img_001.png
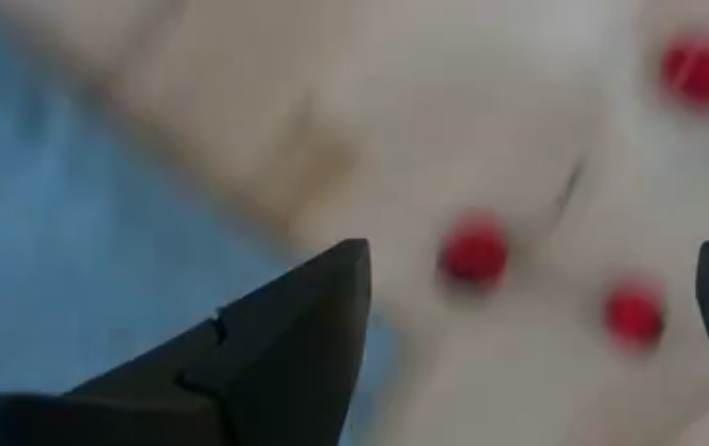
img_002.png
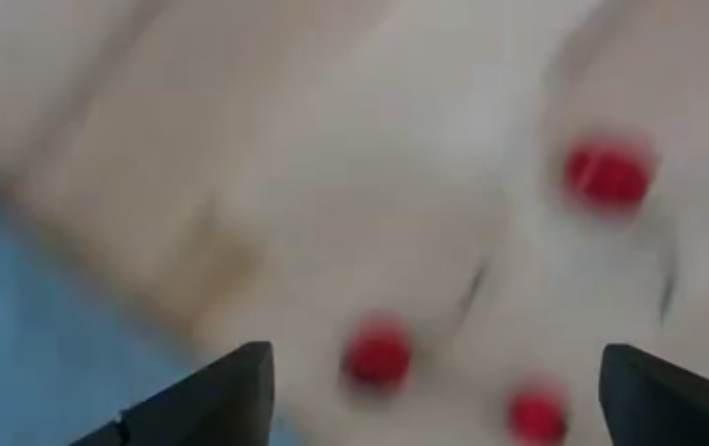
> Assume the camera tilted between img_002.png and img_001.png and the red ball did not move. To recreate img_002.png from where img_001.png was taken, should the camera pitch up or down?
Up.
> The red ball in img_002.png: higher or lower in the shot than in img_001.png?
Lower.
